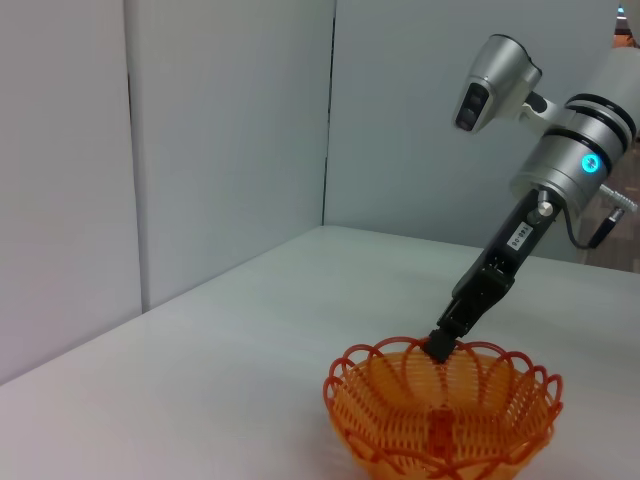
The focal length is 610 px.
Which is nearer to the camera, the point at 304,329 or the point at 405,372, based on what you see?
the point at 405,372

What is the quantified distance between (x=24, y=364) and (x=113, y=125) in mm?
202

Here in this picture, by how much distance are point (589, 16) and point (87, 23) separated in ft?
2.00

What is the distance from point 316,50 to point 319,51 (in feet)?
0.04

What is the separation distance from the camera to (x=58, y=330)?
1.634 feet

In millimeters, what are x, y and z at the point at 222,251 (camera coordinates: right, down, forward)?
(-105, 10, 703)

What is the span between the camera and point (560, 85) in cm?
80.5

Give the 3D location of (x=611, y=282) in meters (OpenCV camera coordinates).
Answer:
(0.358, 0.048, 0.740)

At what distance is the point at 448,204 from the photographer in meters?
0.90

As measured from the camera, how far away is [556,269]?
78.5 cm

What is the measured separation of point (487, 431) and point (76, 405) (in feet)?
0.94

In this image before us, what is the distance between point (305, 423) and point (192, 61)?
354mm

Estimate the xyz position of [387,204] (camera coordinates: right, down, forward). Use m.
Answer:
(0.113, -0.059, 0.929)

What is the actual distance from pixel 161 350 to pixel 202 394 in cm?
8.4

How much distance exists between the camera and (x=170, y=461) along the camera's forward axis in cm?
38.5

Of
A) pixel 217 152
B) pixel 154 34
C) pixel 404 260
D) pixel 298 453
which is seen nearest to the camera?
pixel 298 453

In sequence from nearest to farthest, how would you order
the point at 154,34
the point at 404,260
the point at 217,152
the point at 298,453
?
the point at 298,453 → the point at 154,34 → the point at 217,152 → the point at 404,260

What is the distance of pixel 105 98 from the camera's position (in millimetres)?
493

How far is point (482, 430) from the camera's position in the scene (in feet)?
1.32

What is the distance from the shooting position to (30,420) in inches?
16.61

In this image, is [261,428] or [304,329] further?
[304,329]

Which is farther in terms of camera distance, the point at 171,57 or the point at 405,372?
the point at 171,57

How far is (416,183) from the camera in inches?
35.63
